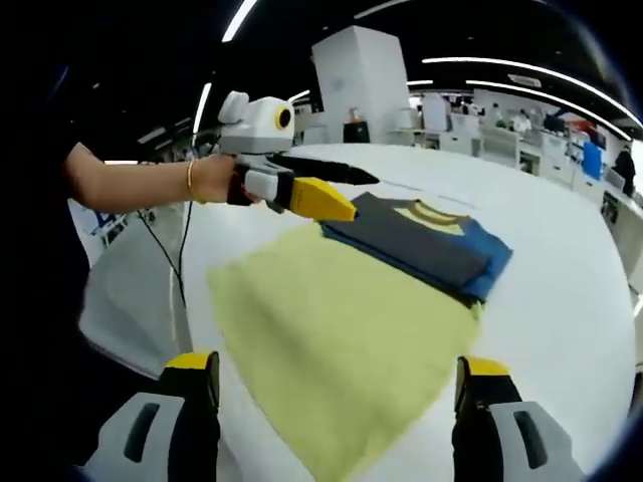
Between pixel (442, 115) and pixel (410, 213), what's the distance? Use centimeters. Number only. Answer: 230.8
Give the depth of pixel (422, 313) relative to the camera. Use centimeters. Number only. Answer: 21.4
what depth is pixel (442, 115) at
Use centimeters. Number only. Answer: 176.3
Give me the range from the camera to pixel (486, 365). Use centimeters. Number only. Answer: 7.5
